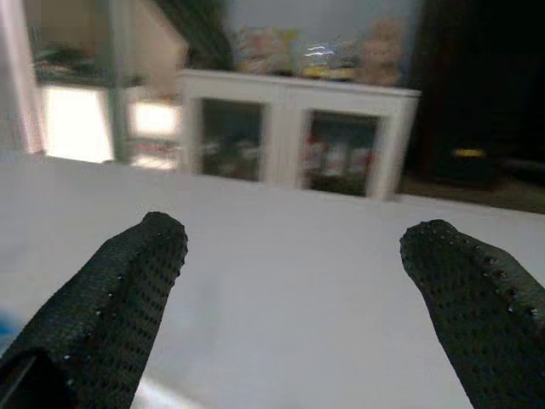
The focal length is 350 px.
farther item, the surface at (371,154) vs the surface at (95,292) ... The surface at (371,154).
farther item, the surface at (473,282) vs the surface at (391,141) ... The surface at (391,141).
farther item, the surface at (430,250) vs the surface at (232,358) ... The surface at (232,358).
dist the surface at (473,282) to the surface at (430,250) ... 1.6 cm.
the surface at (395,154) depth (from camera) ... 102.1 cm.
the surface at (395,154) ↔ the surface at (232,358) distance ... 89.0 cm.
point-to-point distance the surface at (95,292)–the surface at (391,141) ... 103.9 cm.
